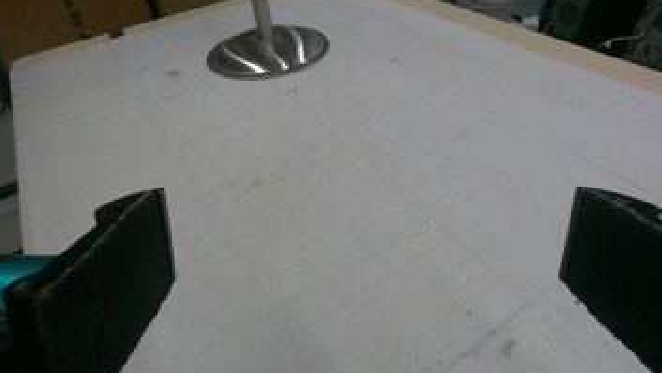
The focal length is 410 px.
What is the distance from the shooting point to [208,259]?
26.0cm

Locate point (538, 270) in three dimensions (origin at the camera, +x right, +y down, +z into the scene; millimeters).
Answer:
(118, 48, 236)

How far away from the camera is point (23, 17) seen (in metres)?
1.141

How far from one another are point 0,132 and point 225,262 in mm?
1912

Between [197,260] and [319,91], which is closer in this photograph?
[197,260]

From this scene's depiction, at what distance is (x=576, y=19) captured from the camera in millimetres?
1433

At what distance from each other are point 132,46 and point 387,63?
350 mm

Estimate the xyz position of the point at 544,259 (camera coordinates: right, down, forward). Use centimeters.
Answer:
(12.5, 4.3, 24.2)

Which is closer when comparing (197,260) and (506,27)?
(197,260)

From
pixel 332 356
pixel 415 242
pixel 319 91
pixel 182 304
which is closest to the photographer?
pixel 332 356

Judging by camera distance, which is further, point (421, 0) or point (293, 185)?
point (421, 0)

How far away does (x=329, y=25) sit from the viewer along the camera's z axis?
54.6 centimetres

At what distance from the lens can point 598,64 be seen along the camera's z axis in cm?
41.7

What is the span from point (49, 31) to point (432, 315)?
142.7 centimetres

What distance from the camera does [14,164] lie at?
145.7 centimetres

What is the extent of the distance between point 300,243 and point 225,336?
2.88 inches

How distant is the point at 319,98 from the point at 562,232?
0.241m

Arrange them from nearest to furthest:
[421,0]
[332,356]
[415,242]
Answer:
[332,356] < [415,242] < [421,0]

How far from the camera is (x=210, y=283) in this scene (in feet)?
0.806

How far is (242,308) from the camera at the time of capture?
9.12 inches

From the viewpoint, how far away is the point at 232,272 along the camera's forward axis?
25.1cm

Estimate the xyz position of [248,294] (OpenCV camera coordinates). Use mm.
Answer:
(-49, 63, 239)

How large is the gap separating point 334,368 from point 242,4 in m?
0.592
